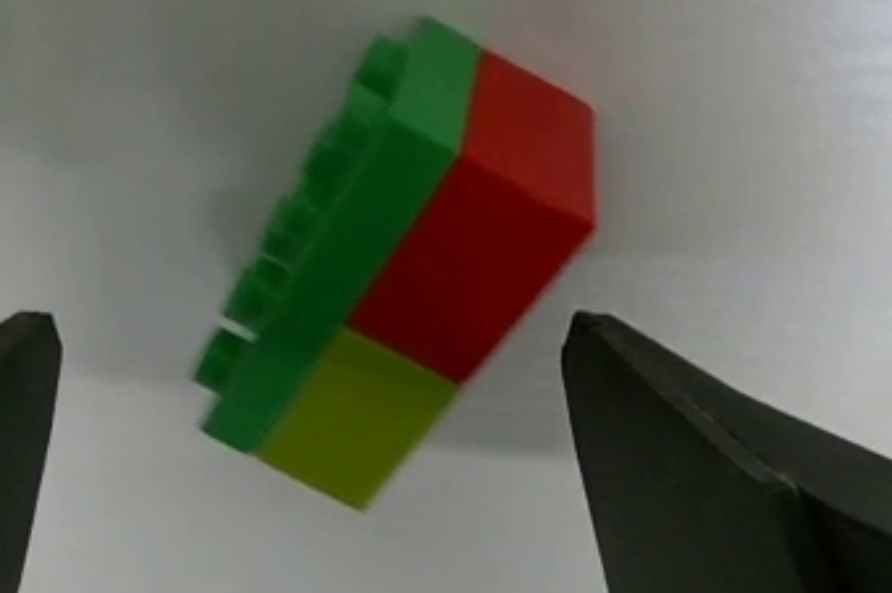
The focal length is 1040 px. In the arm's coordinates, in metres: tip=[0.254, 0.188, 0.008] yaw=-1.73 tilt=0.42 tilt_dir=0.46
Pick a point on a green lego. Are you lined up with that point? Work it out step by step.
Green lego: at (381, 156)
Going straight down, the gripper lands at: (309, 332)
Error right in the image ~ 0.012 m
Error up in the image ~ 0.035 m
Image right, in the arm's axes = (cos(yaw), sin(yaw)) = (cos(-1.73), sin(-1.73)) = (-0.159, -0.987)
Image up, in the arm's axes = (-sin(yaw), cos(yaw)) = (0.987, -0.159)
Move = error right * image right + error up * image up = 0.012 * (-0.159, -0.987) + 0.035 * (0.987, -0.159) = (0.033, -0.017) m
Goal = tip + move = (0.254, 0.188) + (0.033, -0.017) = (0.287, 0.171) m
Distance to move = sqrt(0.033**2 + (-0.017)**2) = 0.037 m
Lined up (within 0.02 m)? 0.037 >= 0.02, so no
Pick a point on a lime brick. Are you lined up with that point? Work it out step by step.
Lime brick: at (371, 405)
Going straight down, the gripper lands at: (309, 332)
Error right in the image ~ 0.011 m
Error up in the image ~ -0.004 m
Image right, in the arm's axes = (cos(yaw), sin(yaw)) = (cos(-1.73), sin(-1.73)) = (-0.159, -0.987)
Image up, in the arm's axes = (-sin(yaw), cos(yaw)) = (0.987, -0.159)
Move = error right * image right + error up * image up = 0.011 * (-0.159, -0.987) + (-0.004) * (0.987, -0.159) = (-0.006, -0.010) m
Goal = tip + move = (0.254, 0.188) + (-0.006, -0.010) = (0.248, 0.178) m
Distance to move = sqrt((-0.006)**2 + (-0.010)**2) = 0.012 m
Lined up (within 0.02 m)? 0.012 < 0.02, so yes
